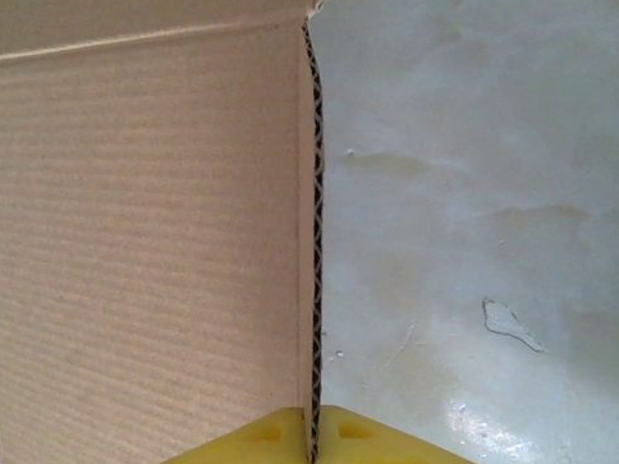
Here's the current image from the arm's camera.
Question: What's the z-distance of the spot at pixel (485, 371) from the camera?
Options: 0.124 m | 0.217 m | 0.382 m
Answer: 0.124 m

Question: What's the z-distance of the paper box seen at (123, 252) from the camera?
Options: 0.103 m | 0.146 m | 0.073 m
Answer: 0.146 m

Question: What's the z-distance of the spot at pixel (95, 216) from the camera?
Options: 0.095 m | 0.150 m
Answer: 0.150 m

Question: What's the z-distance of the spot at pixel (499, 334) from the camera?
Options: 0.209 m | 0.070 m | 0.041 m | 0.121 m
Answer: 0.121 m

Question: What's the z-distance of the spot at pixel (111, 210) from the camera?
Options: 0.146 m | 0.081 m | 0.263 m | 0.472 m
Answer: 0.146 m

Question: What's the z-distance of the spot at pixel (92, 325) from the camera?
Options: 0.156 m | 0.053 m | 0.076 m | 0.109 m
Answer: 0.156 m

Question: what depth is the spot at pixel (257, 174) at
Options: 0.059 m | 0.546 m | 0.260 m | 0.124 m
Answer: 0.124 m

Question: Looking at this photo, what's the depth of the spot at pixel (174, 150)?
Options: 0.283 m | 0.134 m
Answer: 0.134 m

